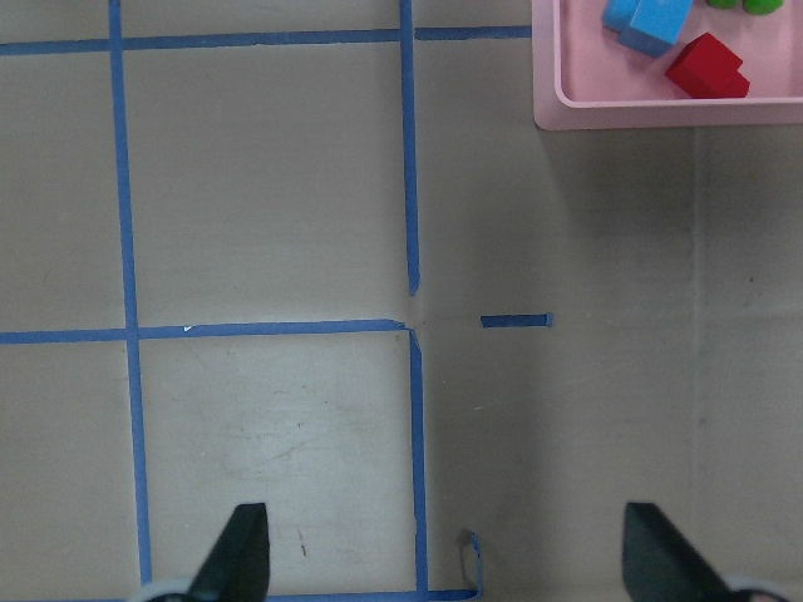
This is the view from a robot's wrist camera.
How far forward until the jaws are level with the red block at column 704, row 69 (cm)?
About 31.5 cm
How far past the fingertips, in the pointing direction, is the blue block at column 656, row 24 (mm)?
About 314 mm
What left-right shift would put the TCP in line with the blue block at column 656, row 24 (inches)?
Right: 7.0 in
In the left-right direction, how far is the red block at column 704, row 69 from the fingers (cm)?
Right: 21.7 cm
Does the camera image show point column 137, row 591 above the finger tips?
No
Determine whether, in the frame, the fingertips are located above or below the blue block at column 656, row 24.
Below
